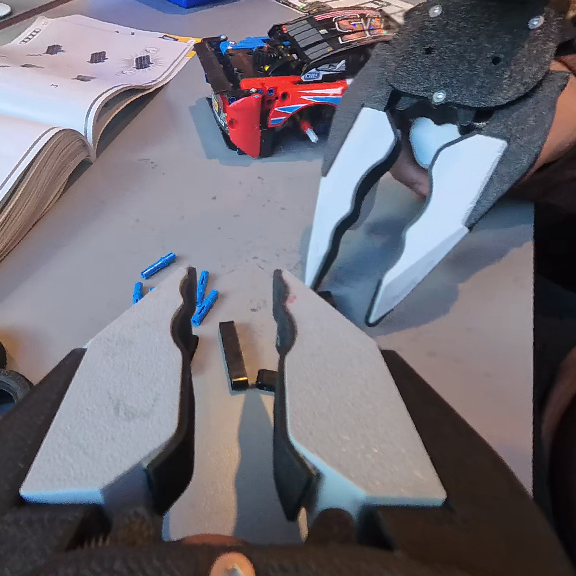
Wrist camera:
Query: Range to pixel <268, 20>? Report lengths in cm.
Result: 52.4 cm
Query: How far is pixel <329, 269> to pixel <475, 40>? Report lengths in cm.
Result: 12.9 cm
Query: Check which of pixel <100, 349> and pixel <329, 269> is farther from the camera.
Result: pixel <329, 269>
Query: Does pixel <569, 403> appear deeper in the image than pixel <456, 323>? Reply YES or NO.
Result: YES
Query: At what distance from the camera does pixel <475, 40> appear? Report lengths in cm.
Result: 19.9 cm
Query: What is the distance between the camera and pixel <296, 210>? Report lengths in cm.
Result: 28.1 cm
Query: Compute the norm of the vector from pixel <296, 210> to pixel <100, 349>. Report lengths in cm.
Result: 21.2 cm
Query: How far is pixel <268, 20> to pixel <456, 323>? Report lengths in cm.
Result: 48.3 cm
